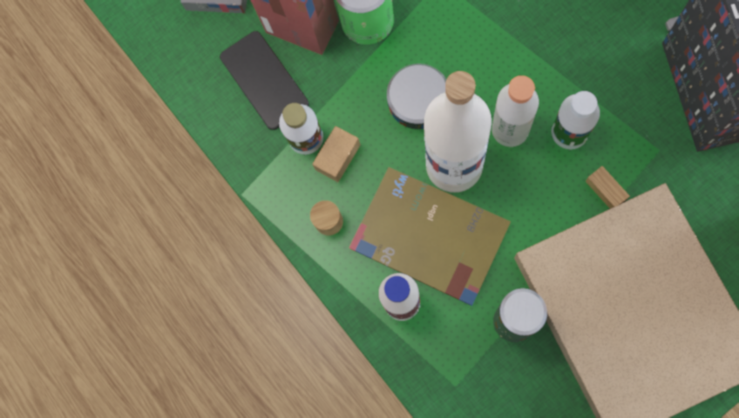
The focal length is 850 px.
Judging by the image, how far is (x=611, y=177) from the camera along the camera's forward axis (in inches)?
43.76

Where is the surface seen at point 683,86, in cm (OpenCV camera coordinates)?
(41.5, -16.2, 112.3)

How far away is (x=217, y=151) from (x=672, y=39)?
2.071 ft

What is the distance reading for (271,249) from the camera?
6.073 ft

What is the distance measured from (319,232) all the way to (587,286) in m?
0.355

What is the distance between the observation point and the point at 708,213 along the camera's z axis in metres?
1.112

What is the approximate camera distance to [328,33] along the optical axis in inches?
46.71

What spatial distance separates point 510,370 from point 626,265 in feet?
0.649

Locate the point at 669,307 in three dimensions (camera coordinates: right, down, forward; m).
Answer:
(0.371, 0.122, 1.052)

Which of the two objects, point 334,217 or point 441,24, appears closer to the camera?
point 334,217

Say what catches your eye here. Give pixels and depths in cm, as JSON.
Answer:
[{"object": "bottle", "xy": [515, 111], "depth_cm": 103.2}]

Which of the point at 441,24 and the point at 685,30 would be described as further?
the point at 441,24

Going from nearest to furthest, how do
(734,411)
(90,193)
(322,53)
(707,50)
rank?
(707,50) → (322,53) → (734,411) → (90,193)

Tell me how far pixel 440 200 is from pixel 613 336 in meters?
0.279

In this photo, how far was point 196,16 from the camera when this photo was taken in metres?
1.230

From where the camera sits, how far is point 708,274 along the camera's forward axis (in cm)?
105.7

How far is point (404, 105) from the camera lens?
1.139 meters

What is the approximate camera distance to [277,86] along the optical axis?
118.8 centimetres
